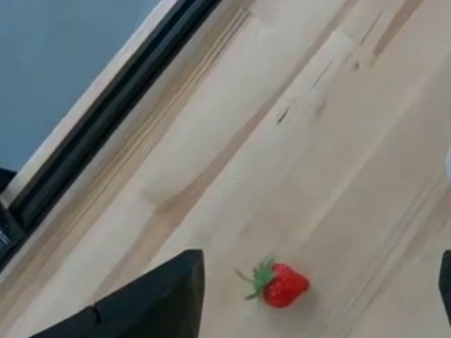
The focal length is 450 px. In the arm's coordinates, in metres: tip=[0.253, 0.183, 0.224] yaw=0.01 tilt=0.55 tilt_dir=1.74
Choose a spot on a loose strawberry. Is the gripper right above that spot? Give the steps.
Loose strawberry: pixel (283, 286)
Going straight down, the gripper lands at: (337, 280)
Error right in the picture ≈ -0.038 m
Error up in the picture ≈ -0.004 m
Picture right, in the arm's axes = (cos(yaw), sin(yaw)) = (cos(0.01), sin(0.01)) = (1.000, 0.010)
Picture up, in the arm's axes = (-sin(yaw), cos(yaw)) = (-0.010, 1.000)
Move = error right × picture right + error up × picture up = -0.038 × (1.000, 0.010) + (-0.004) × (-0.010, 1.000) = (-0.038, -0.004) m
Target = tip + move = (0.253, 0.183) + (-0.038, -0.004) = (0.215, 0.179) m
Distance to move = √((-0.038)² + (-0.004)²) = 0.038 m
Lined up (within 0.02 m)? 0.038 ≥ 0.02, so no
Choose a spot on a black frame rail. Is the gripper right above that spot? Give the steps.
Black frame rail: pixel (94, 123)
Going straight down, the gripper lands at: (337, 280)
Error right in the picture ≈ -0.194 m
Error up in the picture ≈ 0.126 m
Picture right, in the arm's axes = (cos(yaw), sin(yaw)) = (cos(0.01), sin(0.01)) = (1.000, 0.010)
Picture up, in the arm's axes = (-sin(yaw), cos(yaw)) = (-0.010, 1.000)
Move = error right × picture right + error up × picture up = -0.194 × (1.000, 0.010) + 0.126 × (-0.010, 1.000) = (-0.195, 0.124) m
Target = tip + move = (0.253, 0.183) + (-0.195, 0.124) = (0.058, 0.307) m
Distance to move = √((-0.195)² + 0.124²) = 0.231 m
Lined up (within 0.02 m)? 0.231 ≥ 0.02, so no
